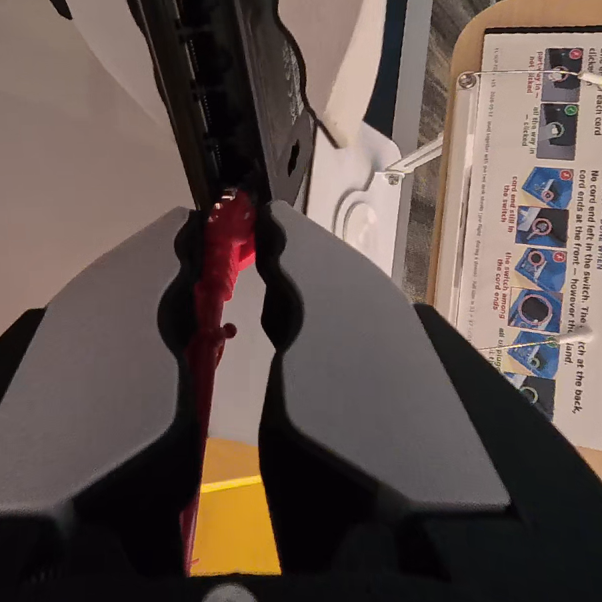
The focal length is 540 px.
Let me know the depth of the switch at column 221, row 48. I'd say 11.7 cm.
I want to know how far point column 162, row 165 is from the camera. It's roughly 34.9 cm from the lens.
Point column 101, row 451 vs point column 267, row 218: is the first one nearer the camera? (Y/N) Y.
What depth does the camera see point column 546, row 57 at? 39.2 cm, roughly.
